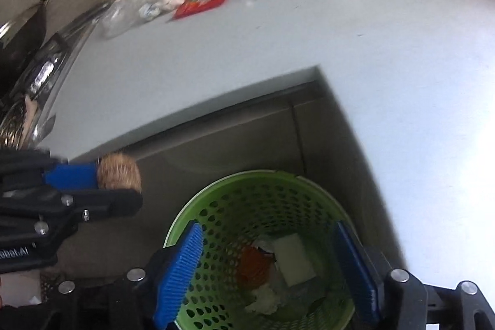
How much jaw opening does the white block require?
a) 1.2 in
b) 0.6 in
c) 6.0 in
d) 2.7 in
d) 2.7 in
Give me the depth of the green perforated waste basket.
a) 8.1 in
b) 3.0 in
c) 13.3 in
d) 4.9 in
c) 13.3 in
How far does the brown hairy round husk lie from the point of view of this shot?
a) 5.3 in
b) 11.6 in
a) 5.3 in
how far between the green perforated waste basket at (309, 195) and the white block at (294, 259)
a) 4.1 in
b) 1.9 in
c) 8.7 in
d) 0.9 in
c) 8.7 in
